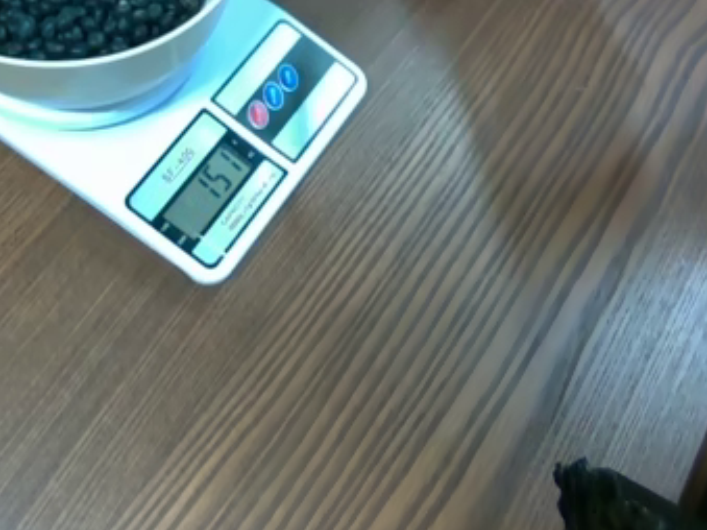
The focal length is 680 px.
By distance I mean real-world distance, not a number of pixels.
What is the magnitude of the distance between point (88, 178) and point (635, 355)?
0.981 feet

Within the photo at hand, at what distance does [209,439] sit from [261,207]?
11.6 cm

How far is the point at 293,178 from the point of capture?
0.35m

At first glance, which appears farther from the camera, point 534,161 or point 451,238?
point 534,161

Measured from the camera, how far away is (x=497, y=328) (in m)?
0.37

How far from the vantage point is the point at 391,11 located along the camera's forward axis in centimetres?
41.4

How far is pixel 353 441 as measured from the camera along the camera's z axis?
0.33 metres

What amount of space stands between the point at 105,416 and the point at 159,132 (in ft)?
0.46

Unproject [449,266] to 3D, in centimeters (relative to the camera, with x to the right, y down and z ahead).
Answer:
(4.9, 0.0, 37.2)

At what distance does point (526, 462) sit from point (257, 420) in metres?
0.14

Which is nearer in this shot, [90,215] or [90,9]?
[90,9]

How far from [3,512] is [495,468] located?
0.762ft

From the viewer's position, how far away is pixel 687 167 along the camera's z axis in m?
0.43

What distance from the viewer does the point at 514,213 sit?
0.39m

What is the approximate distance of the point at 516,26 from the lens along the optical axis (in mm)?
433

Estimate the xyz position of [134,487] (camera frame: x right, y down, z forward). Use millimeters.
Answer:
(-100, 102, 299)

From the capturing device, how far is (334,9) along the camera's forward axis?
405 millimetres

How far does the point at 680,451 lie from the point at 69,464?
30.6cm

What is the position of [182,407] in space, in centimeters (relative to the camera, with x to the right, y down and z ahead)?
(-8.2, 6.8, 31.5)

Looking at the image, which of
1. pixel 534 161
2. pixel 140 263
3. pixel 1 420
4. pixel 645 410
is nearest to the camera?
pixel 1 420

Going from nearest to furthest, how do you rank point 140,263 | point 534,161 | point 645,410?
point 140,263 → point 645,410 → point 534,161

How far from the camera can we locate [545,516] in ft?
1.13
